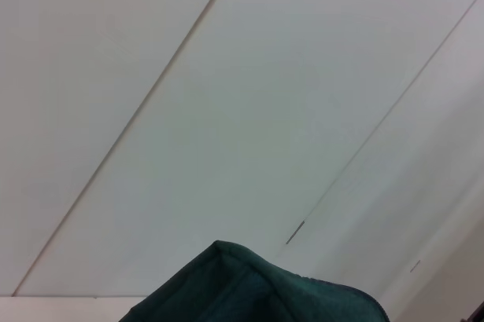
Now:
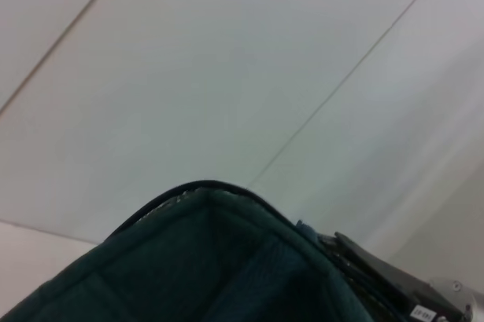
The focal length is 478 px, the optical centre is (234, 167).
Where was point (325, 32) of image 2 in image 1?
[369, 70]
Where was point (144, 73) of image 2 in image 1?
[193, 150]
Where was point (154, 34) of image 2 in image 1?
[200, 115]
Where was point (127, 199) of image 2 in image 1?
[186, 257]
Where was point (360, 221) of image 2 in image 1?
[419, 225]
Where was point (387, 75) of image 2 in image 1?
[438, 91]
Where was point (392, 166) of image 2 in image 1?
[449, 171]
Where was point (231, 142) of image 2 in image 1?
[282, 187]
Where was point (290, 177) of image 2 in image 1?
[344, 204]
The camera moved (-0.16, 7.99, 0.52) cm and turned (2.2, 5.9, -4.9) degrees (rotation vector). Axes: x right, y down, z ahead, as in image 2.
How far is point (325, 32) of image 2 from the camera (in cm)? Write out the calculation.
In image 1: (369, 70)
Lens distortion: small
With the camera's turn undone = (369, 70) rotated by (-2.2, -5.9, 4.9) degrees = (323, 100)
Parallax in y = 100 - 32 = 68 px
Pixels from centre = 100 - 167 = -67 px
Depth = (focal length · move down - pixels from centre · move ahead) / parallax = (478 · 7.99 - (-67) · 0.52) / 68 = (3819.22 - (-34.84)) / 68 = 3854.06 / 68 = 56.7 cm
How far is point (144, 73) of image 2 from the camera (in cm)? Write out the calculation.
In image 1: (193, 150)
Lens distortion: small
With the camera's turn undone = (193, 150) rotated by (-2.2, -5.9, 4.9) degrees = (144, 163)
Parallax in y = 163 - 73 = 90 px
Pixels from centre = 163 - 167 = -4 px
Depth = (focal length · move down - pixels from centre · move ahead) / parallax = (478 · 7.99 - (-4) · 0.52) / 90 = (3819.22 - (-2.08)) / 90 = 3821.3 / 90 = 42.5 cm
